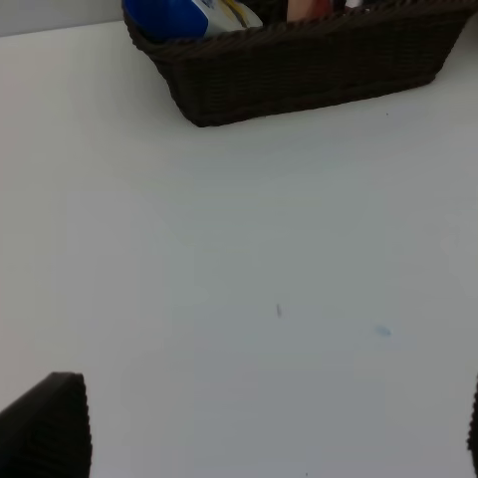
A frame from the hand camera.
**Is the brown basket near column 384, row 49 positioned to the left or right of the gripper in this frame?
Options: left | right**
right

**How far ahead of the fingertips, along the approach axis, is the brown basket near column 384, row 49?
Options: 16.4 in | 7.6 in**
16.4 in

